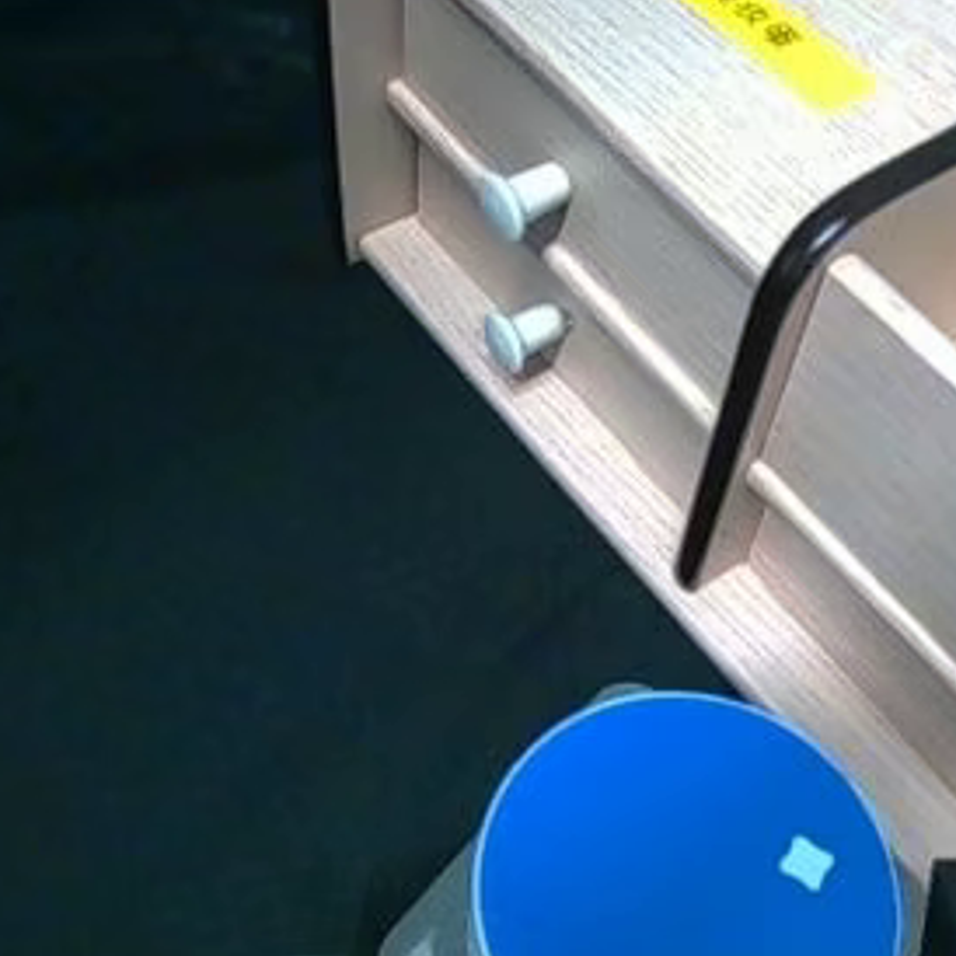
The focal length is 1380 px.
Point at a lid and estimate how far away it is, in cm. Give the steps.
Pixel: (685, 880)
Edge pixels: (476, 905), (901, 905)
Size in pixels = 901 − 476 = 425 px
True size ≈ 5.4 cm
Depth = focal length × true size ÷ size in pixels = 1380 × 5.4 ÷ 425 = 17.5 cm
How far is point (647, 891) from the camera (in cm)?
17.1
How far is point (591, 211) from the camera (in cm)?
23.2
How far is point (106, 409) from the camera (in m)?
0.27
